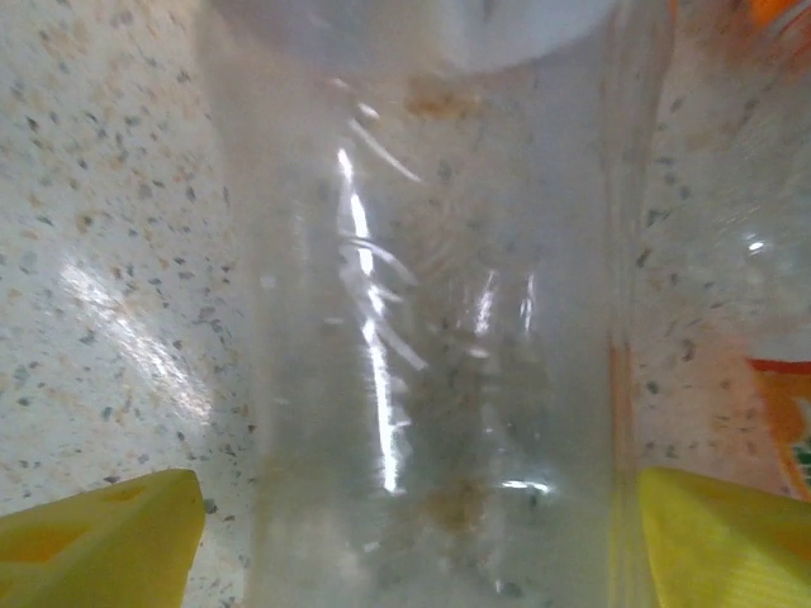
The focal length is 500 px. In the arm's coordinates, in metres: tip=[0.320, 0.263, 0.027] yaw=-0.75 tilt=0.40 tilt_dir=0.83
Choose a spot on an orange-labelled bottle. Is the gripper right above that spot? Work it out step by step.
Orange-labelled bottle: at (787, 417)
Spot straight below the gripper: (414, 464)
Gap right in the picture ≈ 0.061 m
Gap up in the picture ≈ 0.016 m
Picture right, in the arm's axes = (cos(yaw), sin(yaw)) = (cos(-0.75), sin(-0.75)) = (0.732, -0.682)
Picture up, in the arm's axes = (-sin(yaw), cos(yaw)) = (0.682, 0.732)
Move = gap right × picture right + gap up × picture up = 0.061 × (0.732, -0.682) + 0.016 × (0.682, 0.732) = (0.056, -0.030) m
New position = tip + move = (0.320, 0.263) + (0.056, -0.030) = (0.376, 0.233) m
Length of the move = √(0.056² + (-0.030)²) = 0.064 m
Lined up (within 0.02 m)? 0.064 ≥ 0.02, so no
